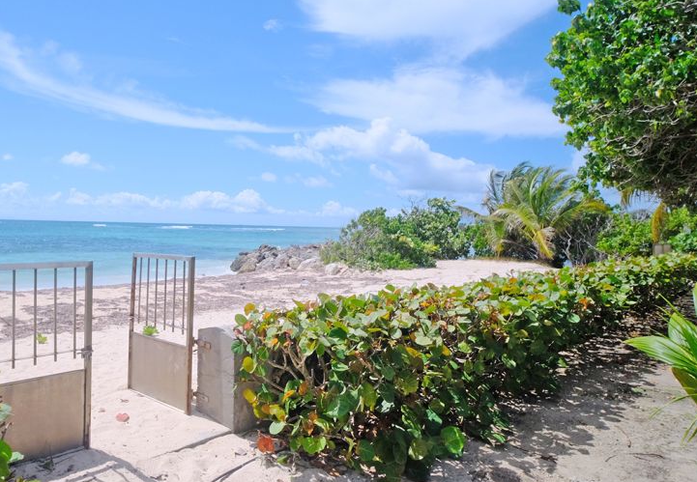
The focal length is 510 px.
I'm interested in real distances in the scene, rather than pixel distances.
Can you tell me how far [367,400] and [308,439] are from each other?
52cm

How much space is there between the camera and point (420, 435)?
3745mm

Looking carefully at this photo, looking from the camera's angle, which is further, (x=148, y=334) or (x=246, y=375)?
(x=148, y=334)

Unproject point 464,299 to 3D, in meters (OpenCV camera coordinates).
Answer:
(0.91, 0.49, 4.71)

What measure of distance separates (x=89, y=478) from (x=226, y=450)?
3.42 ft

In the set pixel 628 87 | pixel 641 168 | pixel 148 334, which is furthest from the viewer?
pixel 641 168

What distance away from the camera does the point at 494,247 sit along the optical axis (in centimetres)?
2405

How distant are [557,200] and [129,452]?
69.9 ft

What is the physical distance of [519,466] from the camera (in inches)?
167

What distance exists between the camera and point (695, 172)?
31.2 feet

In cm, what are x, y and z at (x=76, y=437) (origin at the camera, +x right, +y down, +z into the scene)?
(-213, 153, 367)

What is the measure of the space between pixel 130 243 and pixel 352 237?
36.3 meters

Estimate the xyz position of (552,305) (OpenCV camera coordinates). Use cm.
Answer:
(181, 59, 536)

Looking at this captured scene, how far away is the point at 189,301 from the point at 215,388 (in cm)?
81

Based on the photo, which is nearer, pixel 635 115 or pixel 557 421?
pixel 557 421

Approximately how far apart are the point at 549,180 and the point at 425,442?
20.5m

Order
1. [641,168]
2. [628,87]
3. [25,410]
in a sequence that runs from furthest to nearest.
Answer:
[641,168] → [628,87] → [25,410]

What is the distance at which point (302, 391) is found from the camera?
3680 mm

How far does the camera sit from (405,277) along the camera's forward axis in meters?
16.5

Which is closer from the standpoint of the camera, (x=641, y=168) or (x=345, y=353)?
(x=345, y=353)

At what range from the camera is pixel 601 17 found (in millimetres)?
7907

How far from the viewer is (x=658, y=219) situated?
17939 millimetres

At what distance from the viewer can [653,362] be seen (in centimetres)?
772
